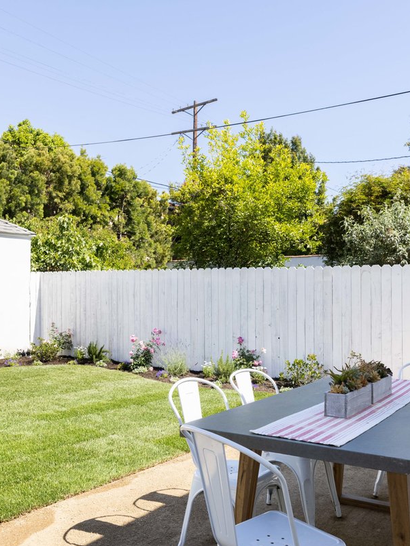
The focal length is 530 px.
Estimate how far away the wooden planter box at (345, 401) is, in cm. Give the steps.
Endpoints: (324, 407), (372, 399)
Physical span ≈ 25.3 cm
Span in pixels = √((372 - 324)² + (407 - 399)²) = 49 px
Depth = focal length × physical span / span in pixels = 530 × 25.3 / 49 = 273.7 cm
